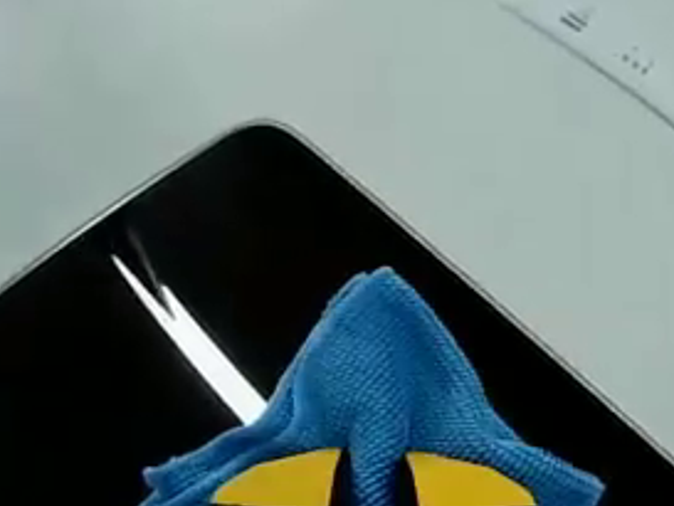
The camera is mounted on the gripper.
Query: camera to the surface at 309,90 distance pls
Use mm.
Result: 211 mm.
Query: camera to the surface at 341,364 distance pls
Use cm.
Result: 12.4 cm.
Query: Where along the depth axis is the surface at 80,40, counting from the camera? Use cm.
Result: 22.4 cm.
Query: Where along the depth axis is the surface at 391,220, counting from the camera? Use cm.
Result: 17.4 cm.
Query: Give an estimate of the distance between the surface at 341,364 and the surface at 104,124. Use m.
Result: 0.144 m.
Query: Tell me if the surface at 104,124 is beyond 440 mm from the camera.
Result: Nope.
